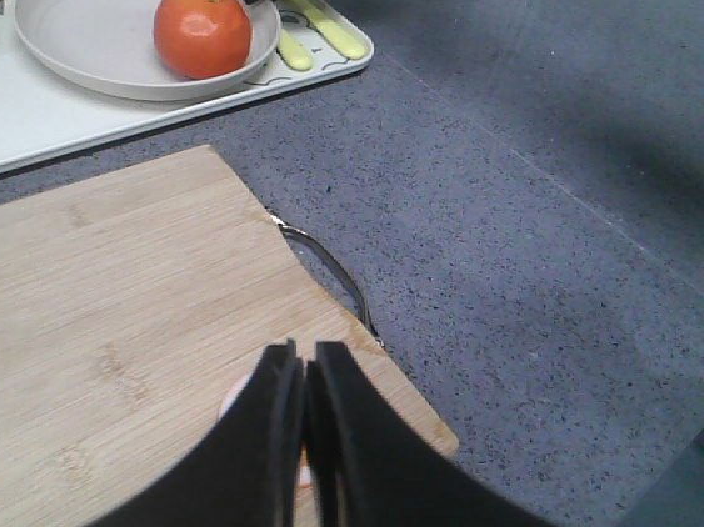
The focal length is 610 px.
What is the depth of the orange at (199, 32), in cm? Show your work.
Actual size ≈ 6.9 cm
Edge pixels: (153, 35), (251, 29)
Apparent size = √((251 − 153)² + (35 − 29)²) = 98 px
Distance from the camera = focal length × actual size ÷ apparent size = 610 × 6.9 ÷ 98 = 42.9 cm
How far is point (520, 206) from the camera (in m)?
0.425
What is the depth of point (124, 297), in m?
0.310
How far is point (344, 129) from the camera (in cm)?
45.6
